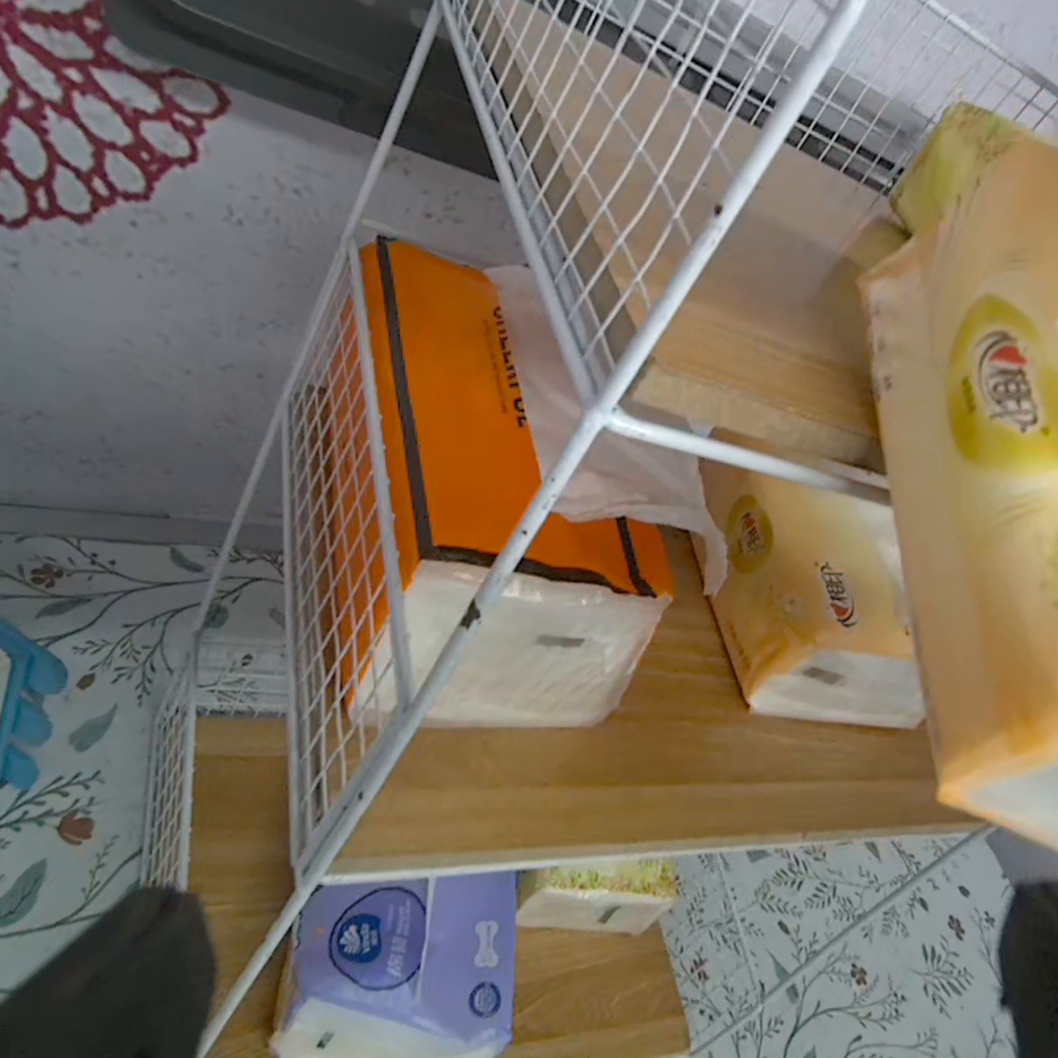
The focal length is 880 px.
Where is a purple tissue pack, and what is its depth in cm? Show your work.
Pixel: (395, 1000)
Edges: (289, 965), (512, 978)
Size in the image = sqrt((512 - 289)**2 + (978 - 965)**2) = 223 px
Real size ~ 10.4 cm
Depth = focal length * real size / size in the image = 880 * 10.4 / 223 = 41.0 cm
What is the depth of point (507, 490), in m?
0.264
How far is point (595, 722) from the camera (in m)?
0.316
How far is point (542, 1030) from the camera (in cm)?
48.0
